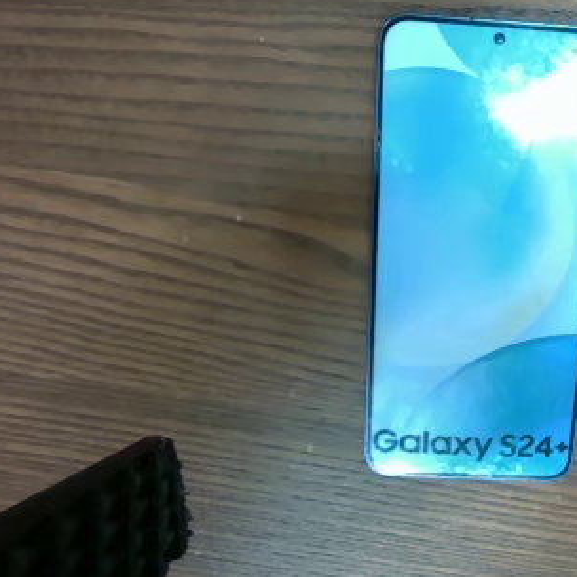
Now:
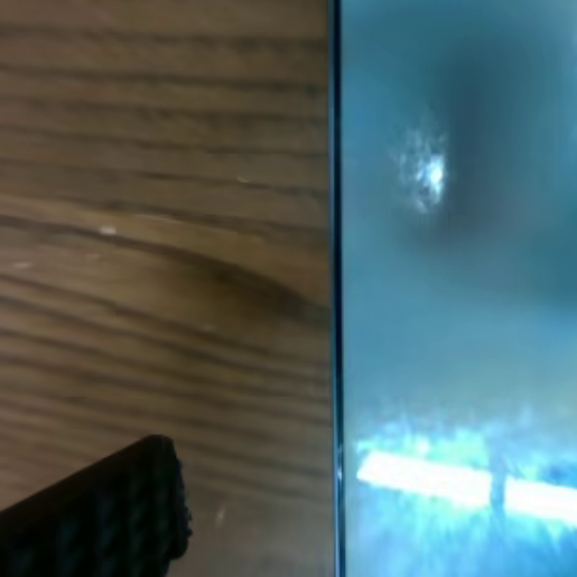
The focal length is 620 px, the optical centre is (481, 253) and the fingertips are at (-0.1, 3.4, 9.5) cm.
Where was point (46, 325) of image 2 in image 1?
[195, 275]
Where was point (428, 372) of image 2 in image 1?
[421, 298]
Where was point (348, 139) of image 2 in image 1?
[383, 176]
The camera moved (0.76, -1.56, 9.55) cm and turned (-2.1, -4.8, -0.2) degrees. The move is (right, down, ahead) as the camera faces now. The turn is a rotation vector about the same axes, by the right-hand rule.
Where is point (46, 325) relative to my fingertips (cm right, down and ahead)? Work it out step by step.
Match in image 1: (195, 275)
Lens distortion: small
With the camera's turn undone = (195, 275) rotated by (2.1, 4.8, 0.2) degrees = (256, 251)
Shift in x = 256 - 46 = 210 px
Pixels from centre = 256 - 481 = -225 px
Depth = (focal length × move right - pixels from centre × move ahead) / shift = (620 × 0.76 - (-225) × 9.55) / 210 = (471.2 - (-2148.75)) / 210 = 2619.95 / 210 = 12.5 cm
Right of the camera = (x - centre x) × depth / focal length = (46 - 481) × 12.5 / 620 = -8.8 cm
Down from the camera = (y - centre y) × depth / focal length = (325 - 253) × 12.5 / 620 = 1.5 cm
Offset = (right, down, depth) - fingertips = (-8.8, 1.5, 12.5) - (-0.1, 3.4, 9.5) = (-8.7, -1.9, 3.0) cm
If I closed now, would that point be between the fingertips? no
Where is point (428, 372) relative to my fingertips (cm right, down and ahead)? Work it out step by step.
Match in image 1: (421, 298)
Lens distortion: small
With the camera's turn undone = (421, 298) rotated by (2.1, 4.8, 0.2) degrees = (473, 275)
Shift in y = 275 - 372 = -97 px
Pixels from centre = 275 - 253 = 22 px
Depth = (focal length × move down - pixels from centre × move ahead) / shift = (620 × (-1.56) - 22 × 9.55) / (-97) = (-967.2 - 210.1) / (-97) = -1177.3 / (-97) = 12.1 cm
Right of the camera = (x - centre x) × depth / focal length = (428 - 481) × 12.1 / 620 = -1.0 cm
Down from the camera = (y - centre y) × depth / focal length = (372 - 253) × 12.1 / 620 = 2.3 cm
Offset = (right, down, depth) - fingertips = (-1.0, 2.3, 12.1) - (-0.1, 3.4, 9.5) = (-0.9, -1.1, 2.6) cm
If I closed now, would that point be between the fingertips? no
